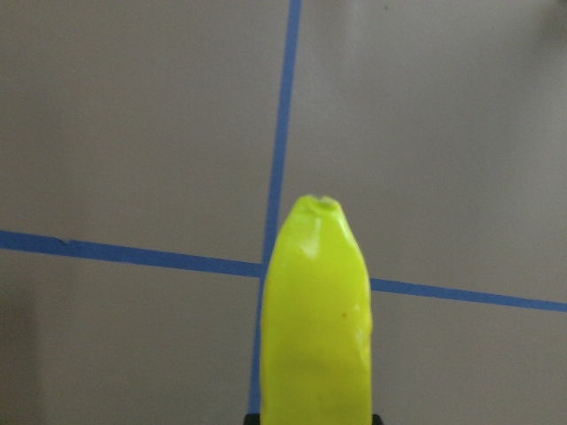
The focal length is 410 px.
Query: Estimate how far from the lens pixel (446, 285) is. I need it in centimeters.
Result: 39.0
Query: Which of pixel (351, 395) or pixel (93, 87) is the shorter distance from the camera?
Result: pixel (351, 395)
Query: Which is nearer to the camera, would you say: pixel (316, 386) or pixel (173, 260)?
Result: pixel (316, 386)
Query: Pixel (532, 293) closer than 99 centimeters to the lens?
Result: yes
